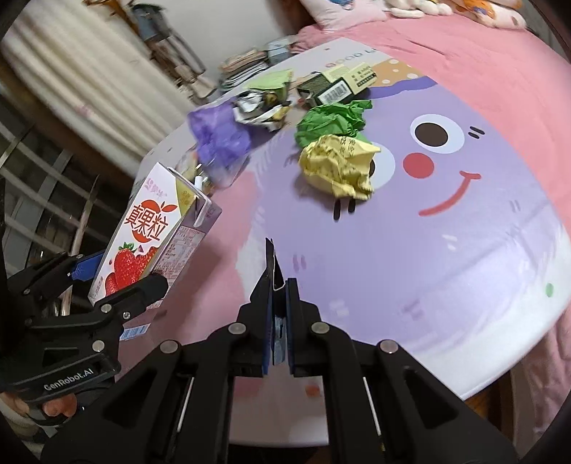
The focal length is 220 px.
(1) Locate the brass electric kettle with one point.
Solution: Can't see any brass electric kettle.
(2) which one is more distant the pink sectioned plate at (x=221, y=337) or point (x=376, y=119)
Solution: Not in this picture.
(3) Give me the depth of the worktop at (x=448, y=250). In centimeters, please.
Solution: 14.5 cm.
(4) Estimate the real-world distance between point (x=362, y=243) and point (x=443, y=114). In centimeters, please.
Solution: 19.5 cm.
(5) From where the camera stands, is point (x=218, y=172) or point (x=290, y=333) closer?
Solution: Point (x=290, y=333).
